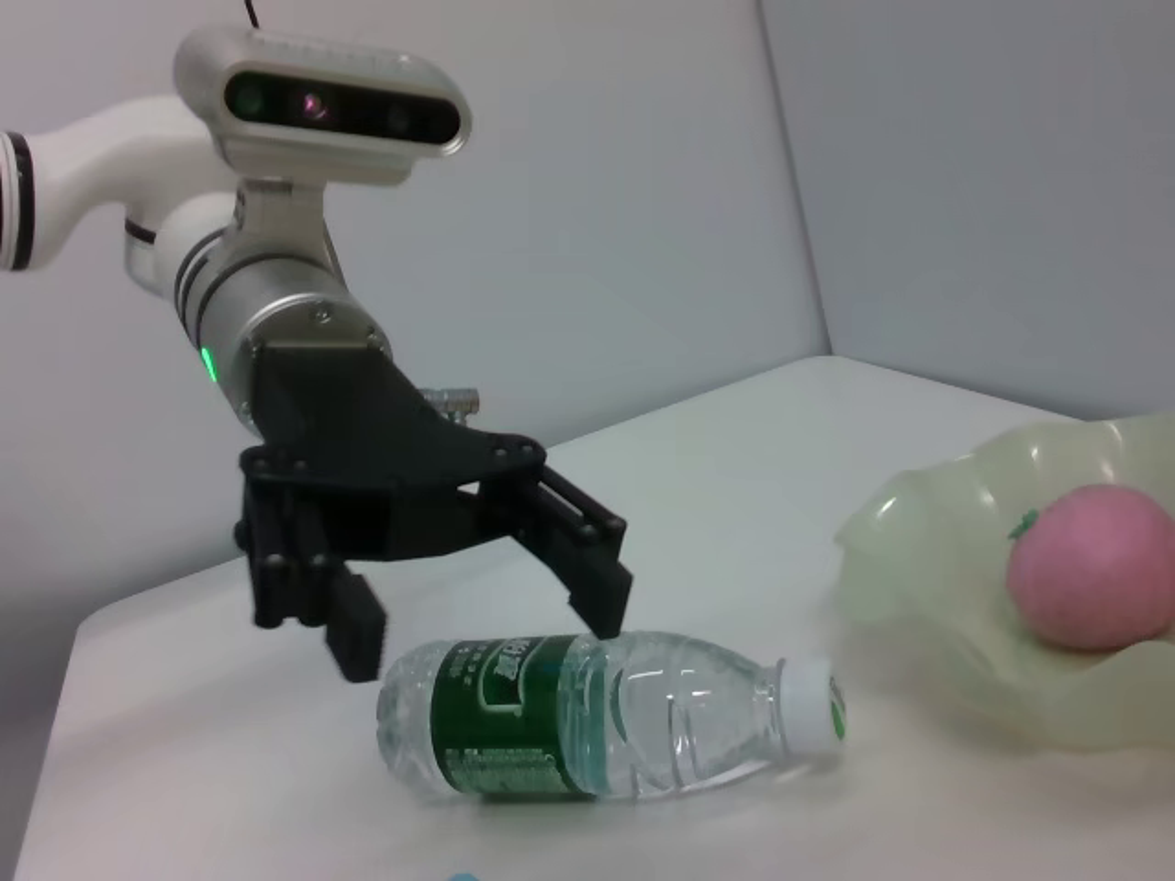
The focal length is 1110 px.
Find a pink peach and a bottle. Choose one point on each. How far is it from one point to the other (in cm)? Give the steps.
Pink peach: at (1091, 568), depth ≈ 41.1 cm
Bottle: at (606, 716), depth ≈ 39.7 cm
Gap across the image ≈ 18.5 cm
Depth gap = 41.1 − 39.7 = 1.4 cm
Distance = √(gap across the image² + depth gap²) = √(18.5² + 1.4²) = 18.6 cm
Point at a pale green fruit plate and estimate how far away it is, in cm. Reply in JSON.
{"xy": [917, 586], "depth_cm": 47.1}
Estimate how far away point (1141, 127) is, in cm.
55.7
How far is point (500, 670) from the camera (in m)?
0.416
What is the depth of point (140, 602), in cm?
75.8
